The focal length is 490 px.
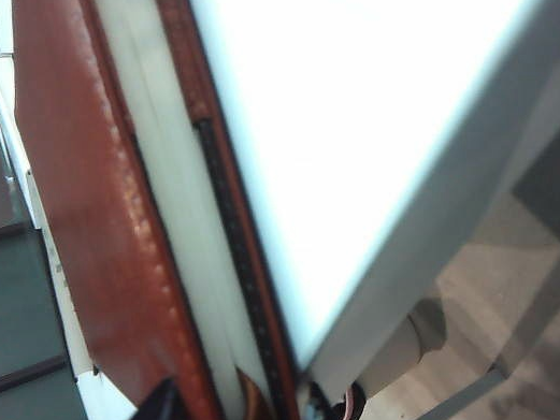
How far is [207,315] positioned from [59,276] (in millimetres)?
323

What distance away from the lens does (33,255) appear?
11.380 ft

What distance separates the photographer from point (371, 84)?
6.0cm

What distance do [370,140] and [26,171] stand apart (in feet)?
1.023

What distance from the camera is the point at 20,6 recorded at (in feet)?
0.450

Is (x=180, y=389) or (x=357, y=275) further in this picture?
(x=180, y=389)

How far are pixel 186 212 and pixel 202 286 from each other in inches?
0.54

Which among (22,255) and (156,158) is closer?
(156,158)

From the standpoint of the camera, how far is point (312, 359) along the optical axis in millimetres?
92

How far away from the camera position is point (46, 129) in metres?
0.161

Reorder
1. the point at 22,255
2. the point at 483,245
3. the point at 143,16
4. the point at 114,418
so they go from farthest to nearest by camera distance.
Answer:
1. the point at 22,255
2. the point at 483,245
3. the point at 114,418
4. the point at 143,16

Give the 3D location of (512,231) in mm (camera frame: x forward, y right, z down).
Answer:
(919, 435, 40)

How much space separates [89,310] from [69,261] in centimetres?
3.1

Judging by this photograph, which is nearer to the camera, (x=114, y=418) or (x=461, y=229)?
(x=461, y=229)

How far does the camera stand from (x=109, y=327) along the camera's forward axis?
6.45 inches

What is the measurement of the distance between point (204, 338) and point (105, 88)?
0.154 ft

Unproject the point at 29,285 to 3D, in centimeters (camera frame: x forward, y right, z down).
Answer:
(335.0, -168.9, 50.6)

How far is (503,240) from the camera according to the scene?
3.087ft

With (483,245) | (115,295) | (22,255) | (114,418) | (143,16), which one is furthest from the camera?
(22,255)

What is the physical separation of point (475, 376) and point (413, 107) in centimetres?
119.1

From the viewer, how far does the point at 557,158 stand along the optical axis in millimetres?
805

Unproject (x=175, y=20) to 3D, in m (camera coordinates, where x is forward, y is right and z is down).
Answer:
(0.090, -0.019, -0.035)

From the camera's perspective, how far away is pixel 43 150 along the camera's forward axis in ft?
0.609
